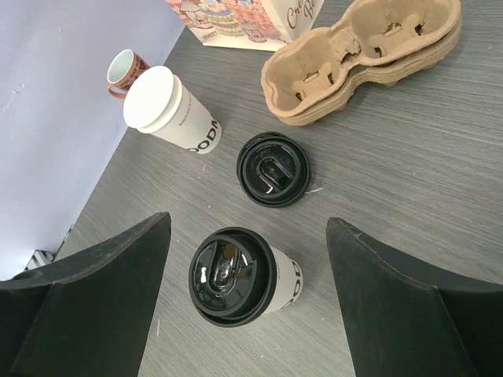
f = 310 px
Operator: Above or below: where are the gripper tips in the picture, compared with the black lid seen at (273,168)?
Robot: below
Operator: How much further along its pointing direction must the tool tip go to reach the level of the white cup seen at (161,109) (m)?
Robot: 0.232 m
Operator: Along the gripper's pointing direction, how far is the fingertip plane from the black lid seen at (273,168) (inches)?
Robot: 6.9 in
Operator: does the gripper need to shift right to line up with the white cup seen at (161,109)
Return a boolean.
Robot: false
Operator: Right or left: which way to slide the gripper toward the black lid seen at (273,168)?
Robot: right
